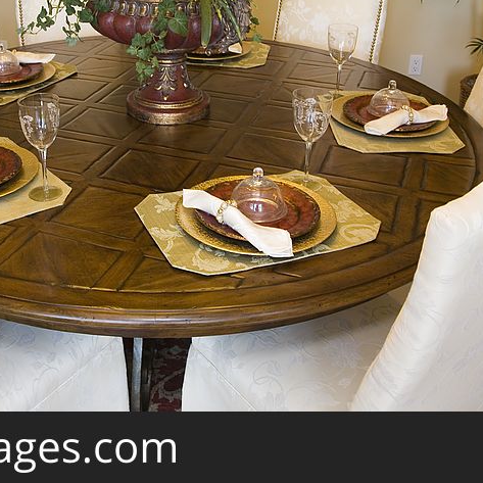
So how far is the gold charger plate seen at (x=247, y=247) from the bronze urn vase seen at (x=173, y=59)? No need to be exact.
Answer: ~0.8 m
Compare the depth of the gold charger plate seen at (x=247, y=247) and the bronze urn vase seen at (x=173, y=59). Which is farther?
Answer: the bronze urn vase
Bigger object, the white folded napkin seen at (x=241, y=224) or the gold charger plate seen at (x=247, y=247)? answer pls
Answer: the gold charger plate
